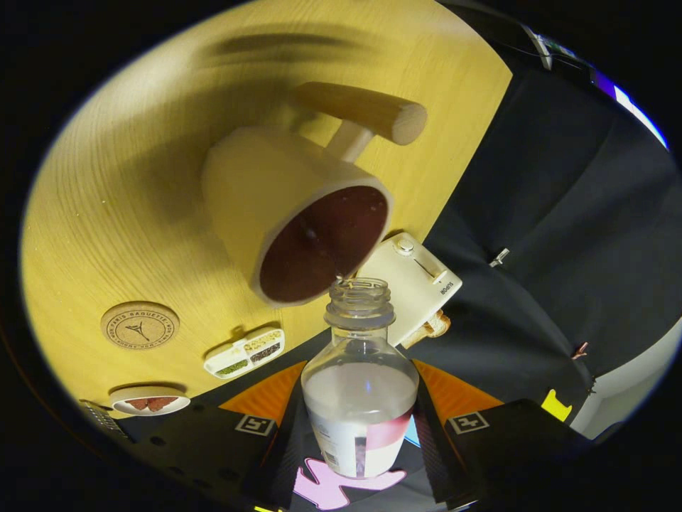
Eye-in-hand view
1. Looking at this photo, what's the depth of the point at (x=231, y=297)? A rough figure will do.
25 cm
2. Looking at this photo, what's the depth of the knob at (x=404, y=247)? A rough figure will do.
39 cm
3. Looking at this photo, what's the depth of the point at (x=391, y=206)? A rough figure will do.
11 cm
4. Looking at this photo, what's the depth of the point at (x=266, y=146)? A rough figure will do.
9 cm
